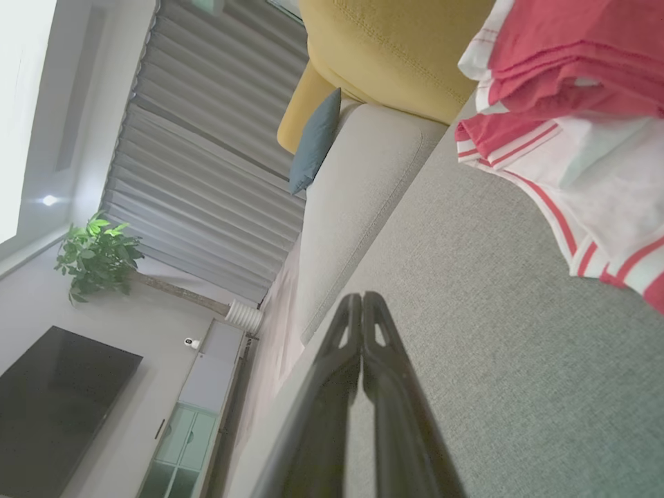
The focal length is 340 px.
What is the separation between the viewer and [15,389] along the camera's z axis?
2.220 m

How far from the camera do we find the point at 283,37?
11.137 feet

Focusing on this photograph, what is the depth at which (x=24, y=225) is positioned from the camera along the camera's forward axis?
3282mm

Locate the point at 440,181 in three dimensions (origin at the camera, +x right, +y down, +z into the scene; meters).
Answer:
(0.110, -0.069, 0.345)

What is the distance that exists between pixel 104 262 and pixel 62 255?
0.341 m

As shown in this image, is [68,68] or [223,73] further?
[223,73]

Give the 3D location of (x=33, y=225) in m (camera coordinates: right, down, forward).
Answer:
(-2.825, -0.223, 3.379)

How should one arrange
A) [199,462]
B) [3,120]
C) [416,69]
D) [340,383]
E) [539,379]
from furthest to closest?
[3,120]
[199,462]
[416,69]
[539,379]
[340,383]

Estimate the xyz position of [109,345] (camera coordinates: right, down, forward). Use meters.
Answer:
(-1.810, 0.789, 2.827)

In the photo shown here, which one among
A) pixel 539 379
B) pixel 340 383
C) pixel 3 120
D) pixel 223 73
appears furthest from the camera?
pixel 223 73

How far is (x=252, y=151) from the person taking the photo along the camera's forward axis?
12.483ft

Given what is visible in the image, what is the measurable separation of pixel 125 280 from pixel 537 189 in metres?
4.037

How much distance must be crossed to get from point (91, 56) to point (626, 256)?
4.130 m

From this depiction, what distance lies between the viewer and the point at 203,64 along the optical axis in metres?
3.480

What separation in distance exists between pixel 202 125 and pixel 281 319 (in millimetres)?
2236

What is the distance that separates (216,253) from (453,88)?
13.355 ft

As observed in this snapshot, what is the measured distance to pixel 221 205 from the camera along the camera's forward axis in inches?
158.08

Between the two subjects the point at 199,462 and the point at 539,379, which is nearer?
the point at 539,379

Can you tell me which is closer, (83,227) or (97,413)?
(97,413)

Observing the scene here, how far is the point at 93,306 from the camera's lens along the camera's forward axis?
320.3cm

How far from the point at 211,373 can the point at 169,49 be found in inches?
118.48

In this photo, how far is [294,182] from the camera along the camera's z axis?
187.5 centimetres

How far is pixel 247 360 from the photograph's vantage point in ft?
11.047
